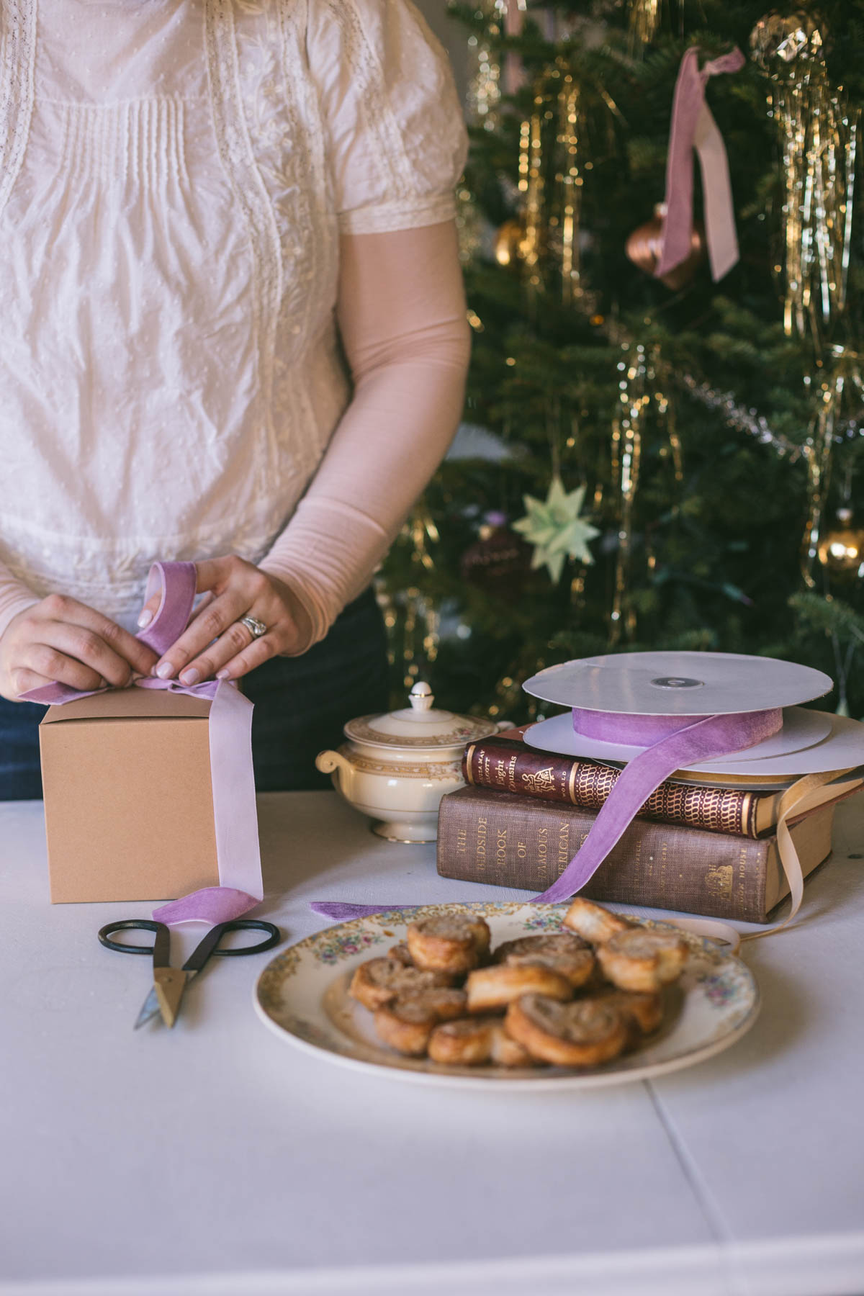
the kraft brown gift box near (127, 797) breadth (centimetres): 9
dist the pink velvet ribbon bow on tree near (711, 168) to the cream porcelain sugar bowl near (403, 765) (centimetres): 72
the floral patterned plate near (355, 1042) or the cream porcelain sugar bowl near (403, 765) farther away: cream porcelain sugar bowl
the purple velvet ribbon near (222, 757) vs the pink velvet ribbon bow on tree near (711, 168) nearer: purple velvet ribbon
the pink velvet ribbon bow on tree near (711, 168) major axis length (centimetres): 21
width across the pink velvet ribbon bow on tree near (711, 168) (centimetres): 5
